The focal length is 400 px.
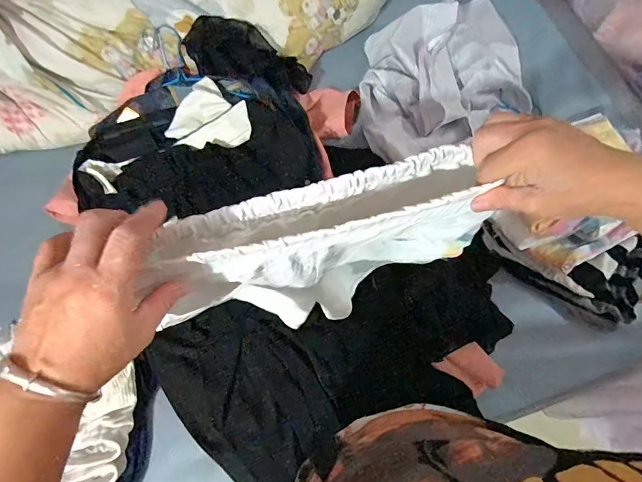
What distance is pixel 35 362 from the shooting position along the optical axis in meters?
0.236

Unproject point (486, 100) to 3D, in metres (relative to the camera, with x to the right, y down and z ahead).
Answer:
(0.337, -0.285, 0.805)

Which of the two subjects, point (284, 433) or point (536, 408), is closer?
point (284, 433)

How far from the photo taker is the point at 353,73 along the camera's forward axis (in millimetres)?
888

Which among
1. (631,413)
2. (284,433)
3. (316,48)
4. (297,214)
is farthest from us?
(316,48)

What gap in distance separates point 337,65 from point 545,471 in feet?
2.905

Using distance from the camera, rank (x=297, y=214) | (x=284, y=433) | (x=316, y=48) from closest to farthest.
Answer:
1. (x=297, y=214)
2. (x=284, y=433)
3. (x=316, y=48)

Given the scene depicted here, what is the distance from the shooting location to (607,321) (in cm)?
67.2

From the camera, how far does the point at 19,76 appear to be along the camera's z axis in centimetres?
69.8

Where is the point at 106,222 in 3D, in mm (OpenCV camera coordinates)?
(-139, -12, 256)

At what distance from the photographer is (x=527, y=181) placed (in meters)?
0.306

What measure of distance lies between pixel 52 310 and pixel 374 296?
1.566 ft

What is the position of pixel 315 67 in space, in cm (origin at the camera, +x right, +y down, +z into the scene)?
(-1.3, -39.7, 90.9)

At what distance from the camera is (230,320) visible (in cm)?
67.4

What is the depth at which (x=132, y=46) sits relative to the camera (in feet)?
2.512

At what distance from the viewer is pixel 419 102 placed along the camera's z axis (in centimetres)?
81.5

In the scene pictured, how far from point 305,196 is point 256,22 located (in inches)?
23.60

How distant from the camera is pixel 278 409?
628mm

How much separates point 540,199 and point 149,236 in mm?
289

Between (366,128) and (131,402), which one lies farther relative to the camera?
(366,128)

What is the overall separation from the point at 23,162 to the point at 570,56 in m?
1.194

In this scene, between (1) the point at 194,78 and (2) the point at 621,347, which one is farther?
(1) the point at 194,78

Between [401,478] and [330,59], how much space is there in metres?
0.879
